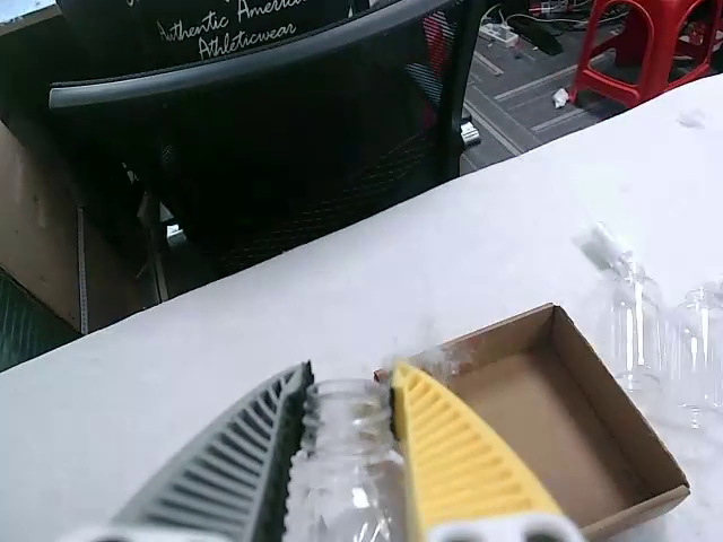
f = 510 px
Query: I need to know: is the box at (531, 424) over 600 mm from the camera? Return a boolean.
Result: False
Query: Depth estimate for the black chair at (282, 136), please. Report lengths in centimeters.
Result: Somewhere near 64.5 cm.
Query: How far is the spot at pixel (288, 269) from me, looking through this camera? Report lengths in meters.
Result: Approximately 0.555 m.
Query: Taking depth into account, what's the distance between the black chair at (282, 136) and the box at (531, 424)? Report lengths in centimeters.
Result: ~44.7 cm
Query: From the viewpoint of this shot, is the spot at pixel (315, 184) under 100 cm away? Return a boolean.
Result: True
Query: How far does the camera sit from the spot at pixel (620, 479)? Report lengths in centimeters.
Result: That's 36.2 cm.
